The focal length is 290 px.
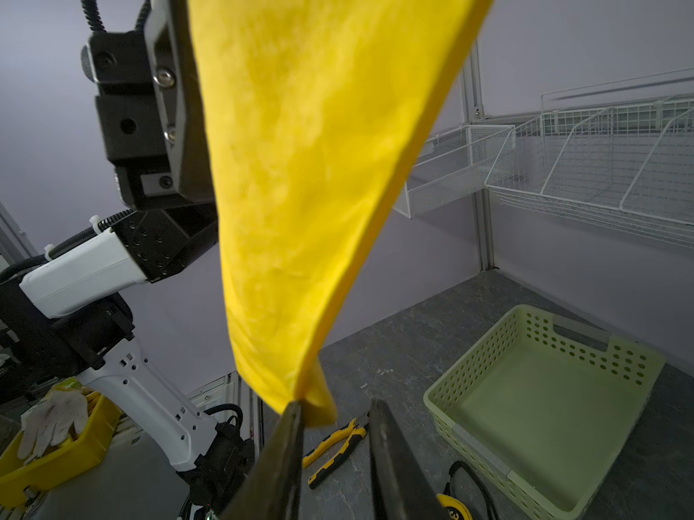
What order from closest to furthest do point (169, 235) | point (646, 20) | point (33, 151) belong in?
point (169, 235) < point (646, 20) < point (33, 151)

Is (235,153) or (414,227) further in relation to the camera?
(414,227)

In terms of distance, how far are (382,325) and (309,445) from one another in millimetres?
328

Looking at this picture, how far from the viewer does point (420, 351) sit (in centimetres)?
68.5

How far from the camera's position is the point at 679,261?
486 millimetres

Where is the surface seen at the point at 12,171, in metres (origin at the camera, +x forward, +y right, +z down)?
(0.510, -0.622, -0.153)

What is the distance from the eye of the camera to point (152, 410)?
38.3 cm

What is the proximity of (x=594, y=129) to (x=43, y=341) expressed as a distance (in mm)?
832

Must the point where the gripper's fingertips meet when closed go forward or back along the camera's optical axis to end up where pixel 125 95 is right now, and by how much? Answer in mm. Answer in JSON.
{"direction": "forward", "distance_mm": 25}

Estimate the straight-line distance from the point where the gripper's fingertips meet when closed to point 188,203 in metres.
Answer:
0.115

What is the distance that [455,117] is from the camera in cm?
74.1

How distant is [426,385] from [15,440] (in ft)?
3.103

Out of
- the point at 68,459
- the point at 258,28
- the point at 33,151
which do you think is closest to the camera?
the point at 258,28

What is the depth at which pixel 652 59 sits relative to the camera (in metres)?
0.417

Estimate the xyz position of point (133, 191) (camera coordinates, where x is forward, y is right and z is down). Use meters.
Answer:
(0.132, -0.100, -0.030)

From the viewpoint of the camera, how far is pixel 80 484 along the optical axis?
616 millimetres

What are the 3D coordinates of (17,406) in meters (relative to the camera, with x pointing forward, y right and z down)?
(0.926, -1.080, 0.450)

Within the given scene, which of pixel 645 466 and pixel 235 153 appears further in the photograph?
pixel 645 466

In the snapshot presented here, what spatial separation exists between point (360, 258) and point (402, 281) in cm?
79.8

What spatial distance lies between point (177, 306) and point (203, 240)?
0.532 metres

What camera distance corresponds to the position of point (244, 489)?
61mm

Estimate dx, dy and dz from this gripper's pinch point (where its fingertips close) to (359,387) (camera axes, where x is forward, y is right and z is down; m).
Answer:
(0.550, 0.032, 0.212)

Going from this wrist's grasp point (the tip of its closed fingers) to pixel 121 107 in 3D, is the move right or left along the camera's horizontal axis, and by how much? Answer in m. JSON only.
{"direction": "left", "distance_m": 0.094}

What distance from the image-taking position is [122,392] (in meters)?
0.364

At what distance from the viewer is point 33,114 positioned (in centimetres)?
49.3

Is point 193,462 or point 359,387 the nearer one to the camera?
point 193,462

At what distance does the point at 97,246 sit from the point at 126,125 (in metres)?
0.196
